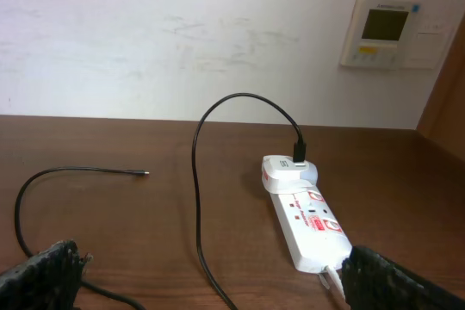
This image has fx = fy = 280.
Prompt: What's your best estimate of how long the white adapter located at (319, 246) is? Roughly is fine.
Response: Lengthwise, the white adapter located at (319, 246) comes in at around 16 centimetres.

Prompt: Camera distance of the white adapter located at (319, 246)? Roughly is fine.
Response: The distance from the camera to the white adapter located at (319, 246) is 30 centimetres.

